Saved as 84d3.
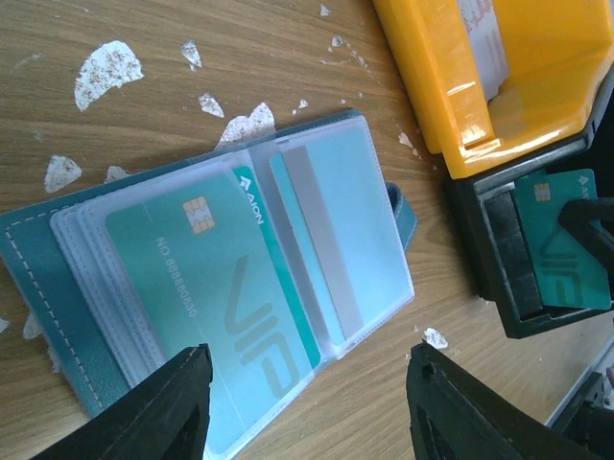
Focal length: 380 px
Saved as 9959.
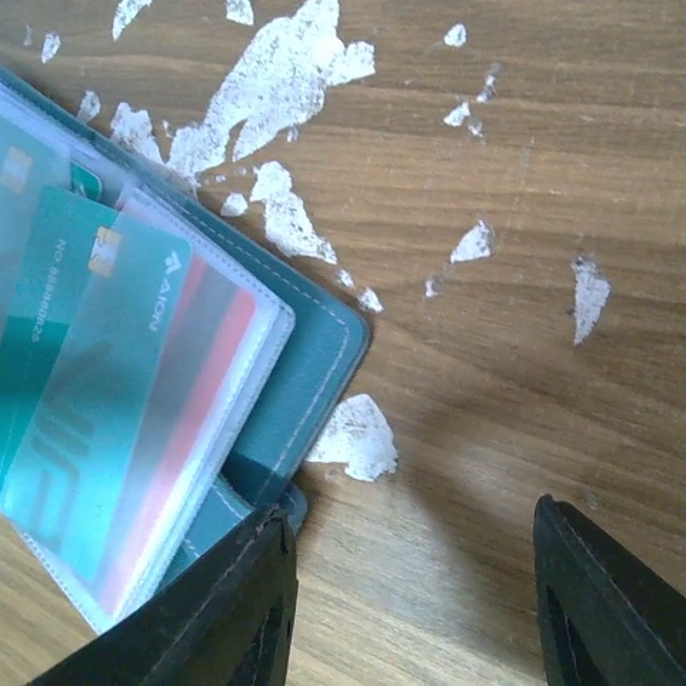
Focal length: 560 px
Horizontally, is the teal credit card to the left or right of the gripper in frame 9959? Left
